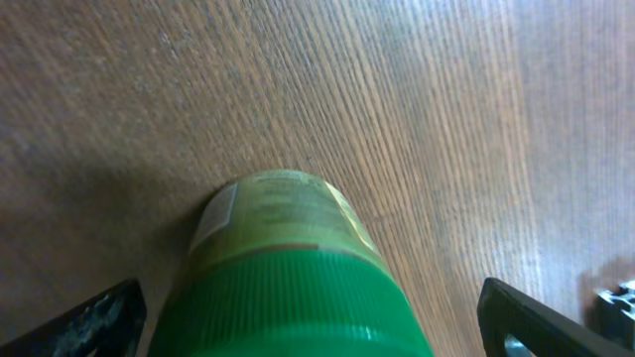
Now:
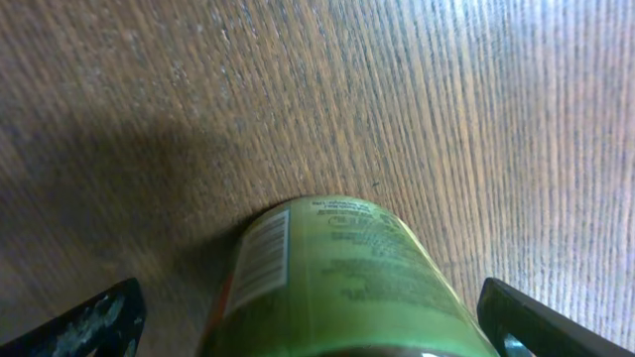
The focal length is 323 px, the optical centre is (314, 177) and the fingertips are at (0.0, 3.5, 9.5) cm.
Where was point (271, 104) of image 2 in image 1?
[217, 103]
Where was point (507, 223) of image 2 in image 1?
[419, 180]
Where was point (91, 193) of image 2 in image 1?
[86, 195]
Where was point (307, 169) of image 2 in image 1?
[252, 151]
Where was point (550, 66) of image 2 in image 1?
[428, 55]
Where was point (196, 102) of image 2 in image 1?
[158, 107]
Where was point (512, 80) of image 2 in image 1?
[401, 68]
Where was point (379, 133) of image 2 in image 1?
[304, 118]
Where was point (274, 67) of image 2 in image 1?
[215, 74]
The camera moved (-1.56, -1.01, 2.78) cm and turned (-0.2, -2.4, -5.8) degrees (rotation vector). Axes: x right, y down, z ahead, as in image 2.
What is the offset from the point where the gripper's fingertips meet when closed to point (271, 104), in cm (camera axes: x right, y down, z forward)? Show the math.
Same point in image 1: (217, 103)
Lens distortion: small
With the camera's turn undone = (217, 103) rotated by (0.2, 2.4, 5.8) degrees = (239, 94)
Disparity in x = 239 - 271 = -32 px
Pixels from centre = 239 - 314 = -75 px
Depth = (focal length × move right - pixels from centre × move ahead) / disparity = (323 × (-1.56) - (-75) × 2.78) / (-32) = (-503.88 - (-208.5)) / (-32) = -295.38 / (-32) = 9.2 cm
Right of the camera = (x - centre x) × depth / focal length = (271 - 314) × 9.2 / 323 = -1.2 cm
Down from the camera = (y - centre y) × depth / focal length = (104 - 177) × 9.2 / 323 = -2.1 cm
From the fingertips = (right, down, depth) - fingertips = (-1.2, -2.1, 9.2) - (0.0, 3.5, 9.5) = (-1.2, -5.6, -0.3) cm
Would the fingertips close on that exact spot? no
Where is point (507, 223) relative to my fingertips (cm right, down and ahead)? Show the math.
Same point in image 1: (419, 180)
Lens distortion: small
With the camera's turn undone = (419, 180) rotated by (0.2, 2.4, 5.8) degrees = (433, 190)
Disparity in x = 433 - 507 = -74 px
Pixels from centre = 433 - 314 = 119 px
Depth = (focal length × move right - pixels from centre × move ahead) / disparity = (323 × (-1.56) - 119 × 2.78) / (-74) = (-503.88 - 330.82) / (-74) = -834.7 / (-74) = 11.3 cm
Right of the camera = (x - centre x) × depth / focal length = (507 - 314) × 11.3 / 323 = 6.8 cm
Down from the camera = (y - centre y) × depth / focal length = (223 - 177) × 11.3 / 323 = 1.6 cm
From the fingertips = (right, down, depth) - fingertips = (6.8, 1.6, 11.3) - (0.0, 3.5, 9.5) = (6.8, -1.9, 1.8) cm
Would the fingertips close on that exact spot? no
